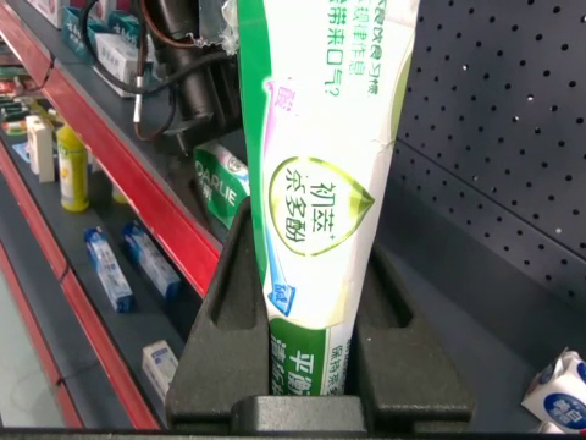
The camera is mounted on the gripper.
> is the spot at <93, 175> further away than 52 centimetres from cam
yes
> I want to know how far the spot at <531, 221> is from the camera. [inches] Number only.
17.2
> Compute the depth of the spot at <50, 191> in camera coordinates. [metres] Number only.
0.917
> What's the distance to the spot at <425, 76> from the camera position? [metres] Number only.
0.468
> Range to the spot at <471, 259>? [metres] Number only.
0.459
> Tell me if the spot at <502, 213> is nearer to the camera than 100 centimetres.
yes
